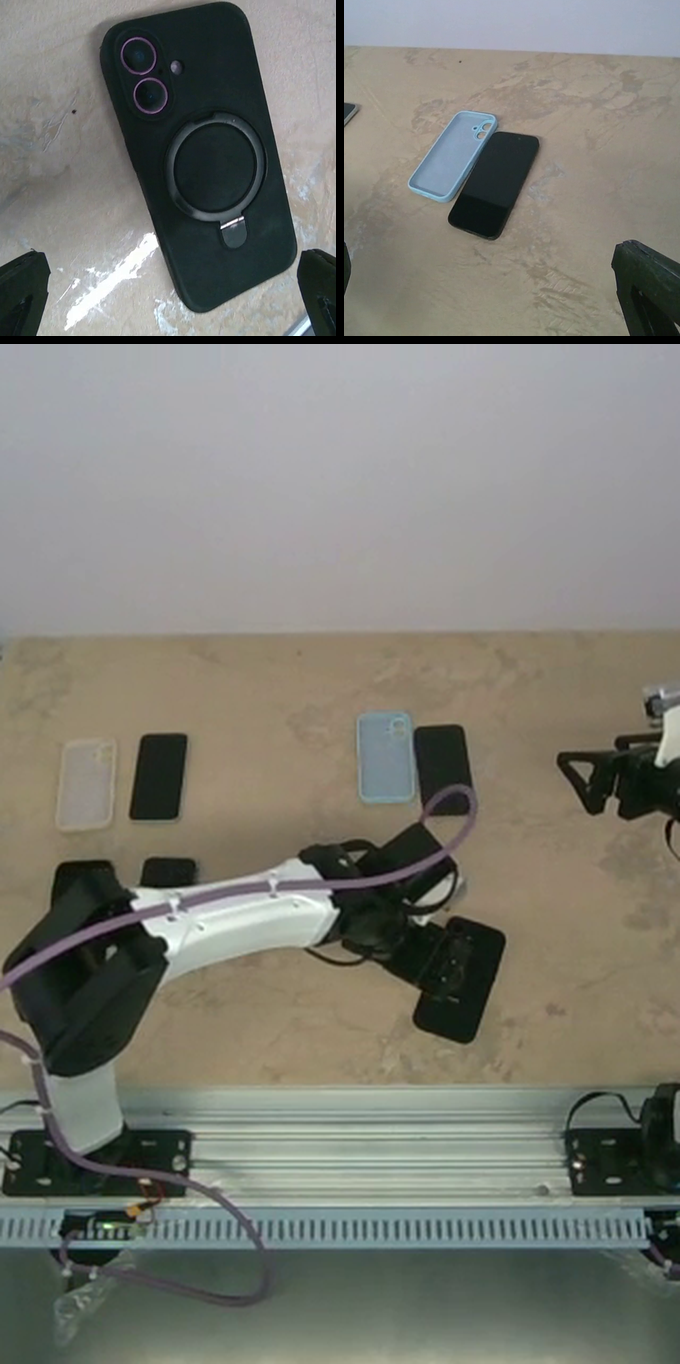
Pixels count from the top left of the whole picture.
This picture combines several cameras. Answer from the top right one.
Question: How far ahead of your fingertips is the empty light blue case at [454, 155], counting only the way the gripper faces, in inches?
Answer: 12.0 in.

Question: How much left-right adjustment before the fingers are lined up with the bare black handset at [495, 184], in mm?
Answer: Right by 17 mm.

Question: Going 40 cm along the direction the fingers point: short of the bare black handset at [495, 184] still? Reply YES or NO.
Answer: NO.

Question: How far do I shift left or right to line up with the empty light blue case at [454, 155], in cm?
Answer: Left by 4.0 cm.

